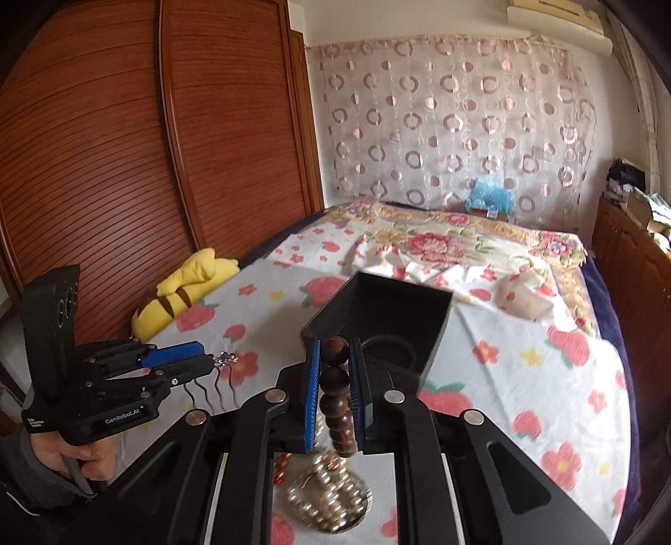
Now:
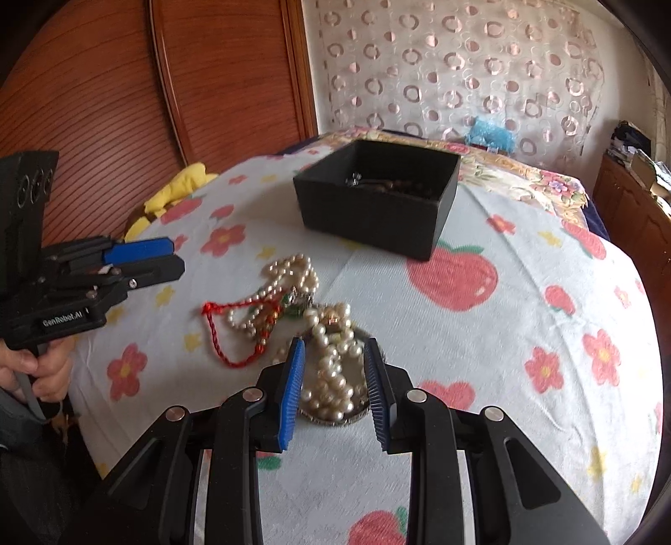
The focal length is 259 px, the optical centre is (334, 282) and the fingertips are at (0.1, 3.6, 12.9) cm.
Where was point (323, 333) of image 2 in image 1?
[324, 475]
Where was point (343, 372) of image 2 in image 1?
[339, 499]
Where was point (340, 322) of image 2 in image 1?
[337, 469]
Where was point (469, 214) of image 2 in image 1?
[457, 344]
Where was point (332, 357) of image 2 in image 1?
[331, 490]
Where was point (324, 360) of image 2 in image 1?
[325, 492]
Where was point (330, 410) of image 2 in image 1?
[329, 524]
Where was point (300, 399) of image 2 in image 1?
[309, 514]
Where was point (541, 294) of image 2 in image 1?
[510, 423]
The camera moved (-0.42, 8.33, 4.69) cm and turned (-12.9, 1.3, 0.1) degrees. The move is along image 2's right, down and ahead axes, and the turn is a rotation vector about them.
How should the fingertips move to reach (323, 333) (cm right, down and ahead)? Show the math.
Same point in image 1: (324, 475)
Lens distortion: too large to triangulate
Depth by eye ≈ 13.9 cm
Right of the camera = (x - centre x) * depth / focal length = (323 - 334) * 13.9 / 259 = -0.6 cm
Down from the camera = (y - centre y) * depth / focal length = (333 - 282) * 13.9 / 259 = 2.7 cm
From the fingertips = (right, down, depth) - fingertips = (-0.6, 2.7, 13.9) - (0.1, 3.6, 12.9) = (-0.7, -0.9, 1.0) cm
Is that point where the fingertips would close? maybe
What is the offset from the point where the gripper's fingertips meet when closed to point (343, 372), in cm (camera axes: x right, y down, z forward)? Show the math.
Same point in image 1: (339, 499)
Lens distortion: too large to triangulate
Depth by eye ≈ 13.3 cm
Right of the camera ≈ 0.5 cm
Down from the camera ≈ 4.8 cm
From the fingertips = (right, down, depth) - fingertips = (0.5, 4.8, 13.3) - (0.1, 3.6, 12.9) = (0.4, 1.2, 0.4) cm
Is that point where the fingertips would close? maybe
